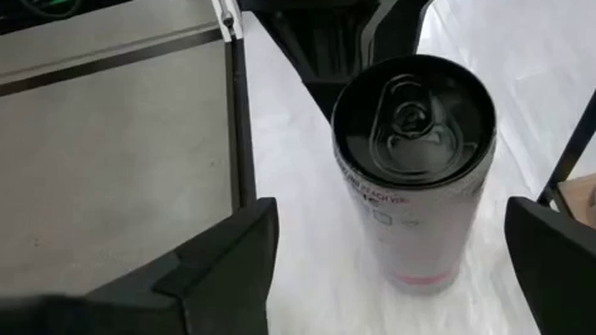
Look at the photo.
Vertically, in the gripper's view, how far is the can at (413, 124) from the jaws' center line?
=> Up by 1.6cm.
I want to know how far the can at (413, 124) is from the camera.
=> About 13.8cm.
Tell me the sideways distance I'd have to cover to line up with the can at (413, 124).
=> Right by 0.9cm.
